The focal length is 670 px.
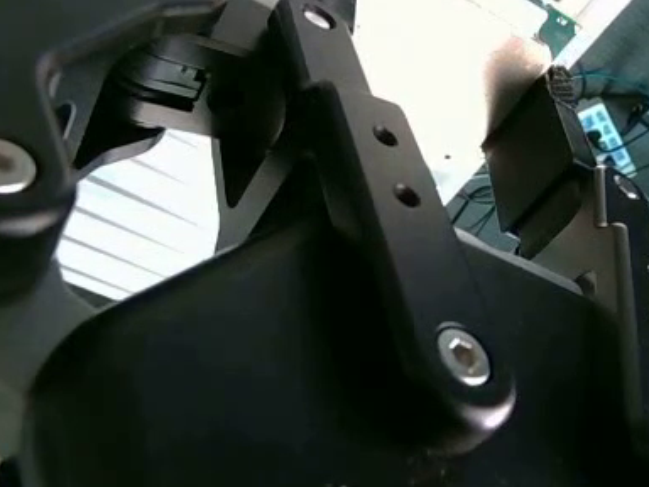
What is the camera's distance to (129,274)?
63.6 centimetres

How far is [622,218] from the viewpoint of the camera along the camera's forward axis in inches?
4.49

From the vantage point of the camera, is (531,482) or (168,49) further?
(168,49)

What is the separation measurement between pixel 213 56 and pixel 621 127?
144.2 cm

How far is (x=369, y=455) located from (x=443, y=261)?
2.5 cm

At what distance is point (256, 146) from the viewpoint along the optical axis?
0.381 ft

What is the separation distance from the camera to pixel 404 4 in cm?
13.7

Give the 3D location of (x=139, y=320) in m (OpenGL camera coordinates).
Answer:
(-0.018, -0.007, -0.066)

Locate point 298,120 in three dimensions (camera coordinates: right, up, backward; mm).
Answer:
(-4, 18, -98)

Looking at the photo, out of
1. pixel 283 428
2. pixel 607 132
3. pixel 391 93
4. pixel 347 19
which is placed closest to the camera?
pixel 283 428

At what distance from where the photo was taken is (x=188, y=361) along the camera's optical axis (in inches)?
2.57

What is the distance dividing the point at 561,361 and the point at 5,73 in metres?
0.075

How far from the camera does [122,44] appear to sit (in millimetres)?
93

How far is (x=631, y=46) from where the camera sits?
1266mm

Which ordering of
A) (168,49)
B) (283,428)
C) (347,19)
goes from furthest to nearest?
(347,19) → (168,49) → (283,428)

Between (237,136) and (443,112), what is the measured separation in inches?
2.24

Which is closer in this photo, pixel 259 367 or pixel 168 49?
pixel 259 367

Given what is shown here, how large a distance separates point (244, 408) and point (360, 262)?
0.022 m

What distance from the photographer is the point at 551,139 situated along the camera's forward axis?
139 millimetres

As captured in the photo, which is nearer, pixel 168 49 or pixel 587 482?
pixel 587 482

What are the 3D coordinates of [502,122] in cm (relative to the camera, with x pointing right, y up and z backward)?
(4.2, 2.9, -15.5)

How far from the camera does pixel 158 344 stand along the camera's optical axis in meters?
0.065
